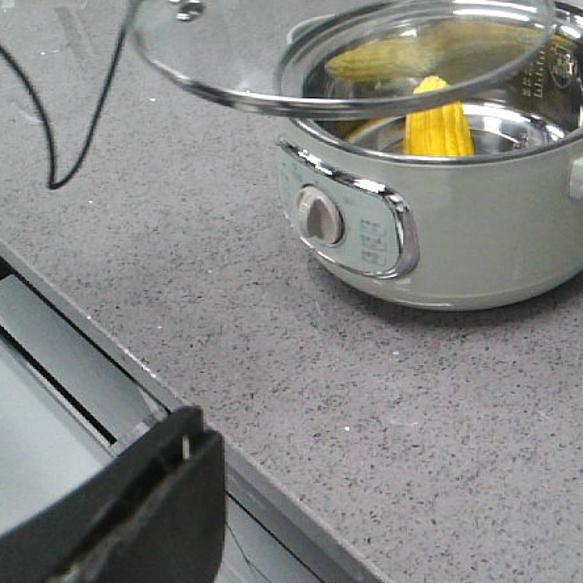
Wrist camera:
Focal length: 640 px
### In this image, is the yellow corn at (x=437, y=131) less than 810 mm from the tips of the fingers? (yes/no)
Yes.

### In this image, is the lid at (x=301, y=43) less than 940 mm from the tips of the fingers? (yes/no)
Yes.

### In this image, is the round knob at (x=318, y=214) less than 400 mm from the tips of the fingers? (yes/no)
Yes.

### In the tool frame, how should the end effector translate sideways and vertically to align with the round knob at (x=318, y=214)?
Left 49 mm and down 37 mm.

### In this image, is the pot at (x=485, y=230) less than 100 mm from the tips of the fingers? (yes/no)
No.

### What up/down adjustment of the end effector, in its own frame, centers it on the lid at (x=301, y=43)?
Up 60 mm.

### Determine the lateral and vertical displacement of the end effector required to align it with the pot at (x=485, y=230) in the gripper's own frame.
Right 51 mm and down 38 mm.

